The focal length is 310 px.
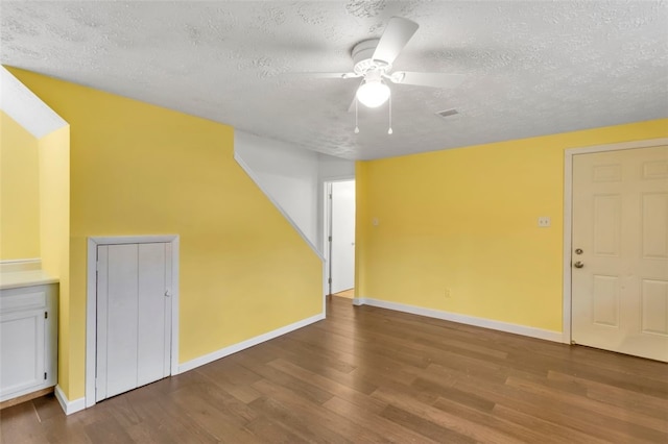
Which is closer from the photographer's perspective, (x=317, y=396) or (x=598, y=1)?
(x=598, y=1)

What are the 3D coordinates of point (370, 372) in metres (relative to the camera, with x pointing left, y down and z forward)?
(-0.33, 1.38, 2.84)

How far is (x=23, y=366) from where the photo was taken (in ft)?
7.50

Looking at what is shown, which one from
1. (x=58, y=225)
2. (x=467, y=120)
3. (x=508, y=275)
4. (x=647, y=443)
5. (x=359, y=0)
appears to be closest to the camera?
(x=359, y=0)

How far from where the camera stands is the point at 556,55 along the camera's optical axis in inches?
72.8

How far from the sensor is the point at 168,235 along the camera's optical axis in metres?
2.75

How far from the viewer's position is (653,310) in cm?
306

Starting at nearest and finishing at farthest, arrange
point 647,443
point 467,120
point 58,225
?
1. point 647,443
2. point 58,225
3. point 467,120

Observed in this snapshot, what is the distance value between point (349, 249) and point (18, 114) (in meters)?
4.84

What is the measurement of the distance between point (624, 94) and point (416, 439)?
296cm

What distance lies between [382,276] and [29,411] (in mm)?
4054

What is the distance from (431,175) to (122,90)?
366 cm

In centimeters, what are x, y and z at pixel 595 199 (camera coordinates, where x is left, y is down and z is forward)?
(-281, -24, 333)

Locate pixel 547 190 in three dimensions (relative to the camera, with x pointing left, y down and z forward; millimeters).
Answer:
(-2460, -367, 3576)

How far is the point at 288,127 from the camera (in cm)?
328

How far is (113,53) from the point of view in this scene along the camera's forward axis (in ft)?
6.05

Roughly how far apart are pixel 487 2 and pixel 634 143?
114 inches

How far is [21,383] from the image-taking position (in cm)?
228

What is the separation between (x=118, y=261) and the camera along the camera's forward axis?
2.47m

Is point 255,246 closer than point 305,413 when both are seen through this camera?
No

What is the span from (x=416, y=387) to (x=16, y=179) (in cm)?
396

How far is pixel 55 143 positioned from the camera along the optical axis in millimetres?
2484

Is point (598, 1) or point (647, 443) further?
point (647, 443)
